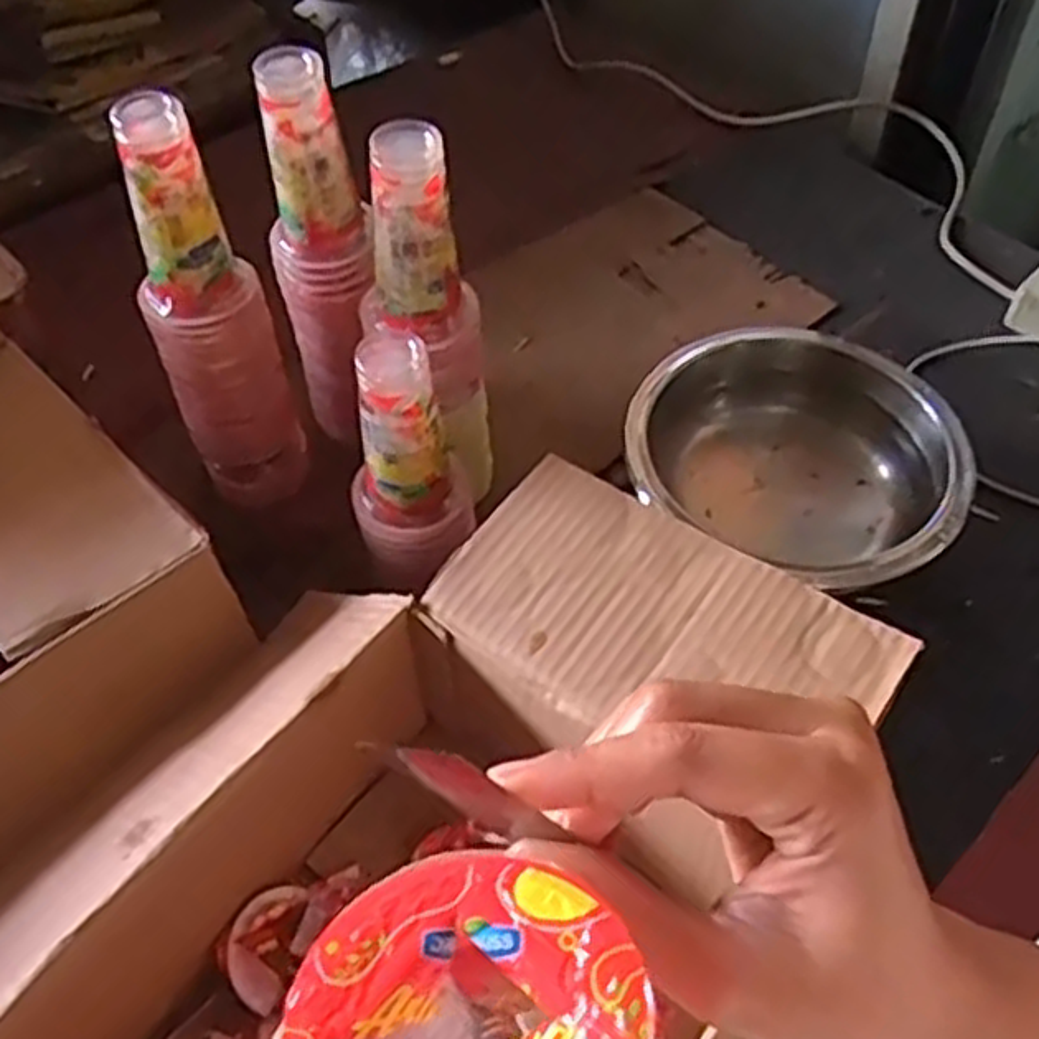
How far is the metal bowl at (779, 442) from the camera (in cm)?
72.5
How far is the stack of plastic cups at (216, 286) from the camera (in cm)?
65.9
